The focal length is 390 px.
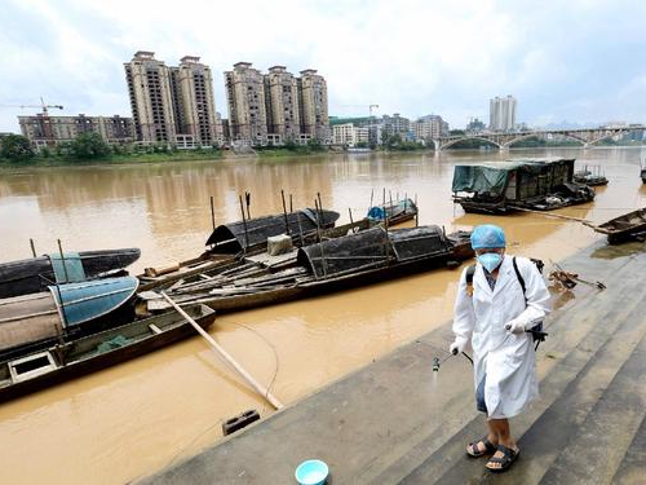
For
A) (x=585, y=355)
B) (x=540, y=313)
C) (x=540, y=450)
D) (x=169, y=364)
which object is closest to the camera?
(x=540, y=313)

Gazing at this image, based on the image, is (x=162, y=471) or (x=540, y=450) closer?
(x=540, y=450)

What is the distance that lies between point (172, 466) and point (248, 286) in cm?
617

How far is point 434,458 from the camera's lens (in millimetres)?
3074

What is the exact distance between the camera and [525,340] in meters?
2.54

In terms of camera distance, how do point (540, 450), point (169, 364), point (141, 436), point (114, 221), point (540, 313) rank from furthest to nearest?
1. point (114, 221)
2. point (169, 364)
3. point (141, 436)
4. point (540, 450)
5. point (540, 313)

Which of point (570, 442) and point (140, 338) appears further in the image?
point (140, 338)

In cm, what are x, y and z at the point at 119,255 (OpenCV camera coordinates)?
(-562, 36, 1145)

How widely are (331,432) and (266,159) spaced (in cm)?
7568

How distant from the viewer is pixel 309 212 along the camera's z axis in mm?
14493

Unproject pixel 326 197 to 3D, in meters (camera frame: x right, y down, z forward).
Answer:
(0.33, -3.27, 28.24)

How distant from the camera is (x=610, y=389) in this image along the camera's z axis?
11.7 ft

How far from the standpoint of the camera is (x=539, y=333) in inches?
98.5

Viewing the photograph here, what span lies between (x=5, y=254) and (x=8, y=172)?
49408 mm

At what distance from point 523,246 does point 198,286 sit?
10807 mm

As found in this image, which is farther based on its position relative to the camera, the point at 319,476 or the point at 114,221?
the point at 114,221

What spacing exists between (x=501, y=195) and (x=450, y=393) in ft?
53.9

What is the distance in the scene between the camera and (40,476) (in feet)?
16.9

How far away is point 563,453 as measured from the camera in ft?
9.26

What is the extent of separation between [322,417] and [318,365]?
2907mm

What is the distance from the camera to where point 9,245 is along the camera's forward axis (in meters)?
17.5

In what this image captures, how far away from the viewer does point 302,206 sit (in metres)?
25.4

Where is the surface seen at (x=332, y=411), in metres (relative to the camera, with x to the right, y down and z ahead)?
(0.11, 1.76, 4.07)
